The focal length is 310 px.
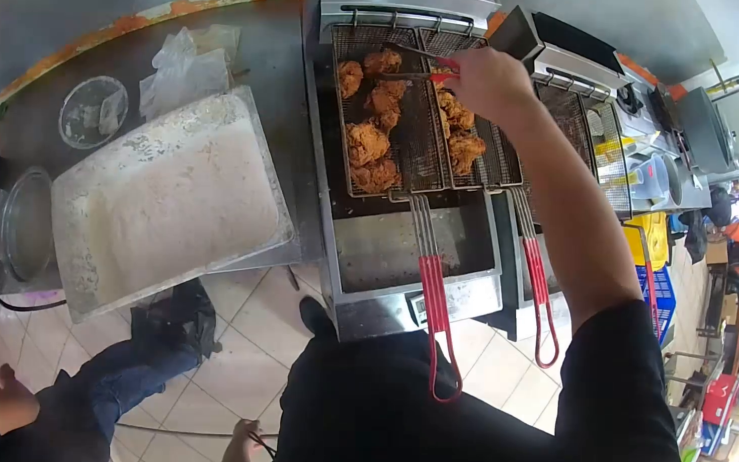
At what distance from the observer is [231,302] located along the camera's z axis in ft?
4.44

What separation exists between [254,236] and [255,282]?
0.85m

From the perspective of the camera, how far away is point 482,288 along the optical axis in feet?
2.22

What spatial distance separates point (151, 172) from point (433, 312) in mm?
677

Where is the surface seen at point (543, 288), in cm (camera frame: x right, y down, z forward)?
(27.1, 8.6, 41.9)

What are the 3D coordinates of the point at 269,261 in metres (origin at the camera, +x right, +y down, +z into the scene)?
(-0.212, 0.063, 0.632)

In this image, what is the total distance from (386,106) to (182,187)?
1.616ft

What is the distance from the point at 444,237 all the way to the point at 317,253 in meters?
0.32

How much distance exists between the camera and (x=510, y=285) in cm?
68.6

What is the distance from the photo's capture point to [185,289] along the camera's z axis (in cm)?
125.5

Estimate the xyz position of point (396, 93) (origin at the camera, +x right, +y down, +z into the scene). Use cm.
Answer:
(5.7, -27.7, 58.2)

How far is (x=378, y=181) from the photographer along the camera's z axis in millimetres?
585

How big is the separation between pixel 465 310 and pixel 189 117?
2.396 ft

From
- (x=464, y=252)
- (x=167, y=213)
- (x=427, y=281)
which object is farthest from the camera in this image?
(x=464, y=252)

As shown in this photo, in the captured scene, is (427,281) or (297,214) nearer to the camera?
(427,281)

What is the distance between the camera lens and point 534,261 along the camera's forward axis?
0.43 metres

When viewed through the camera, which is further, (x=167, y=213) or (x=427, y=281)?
(x=167, y=213)

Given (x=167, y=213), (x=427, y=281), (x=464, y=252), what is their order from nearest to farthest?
(x=427, y=281) < (x=167, y=213) < (x=464, y=252)

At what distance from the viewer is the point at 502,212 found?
27.19 inches

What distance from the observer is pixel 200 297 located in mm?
1287

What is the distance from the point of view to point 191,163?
62.0 centimetres

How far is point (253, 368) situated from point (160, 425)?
81.2 cm
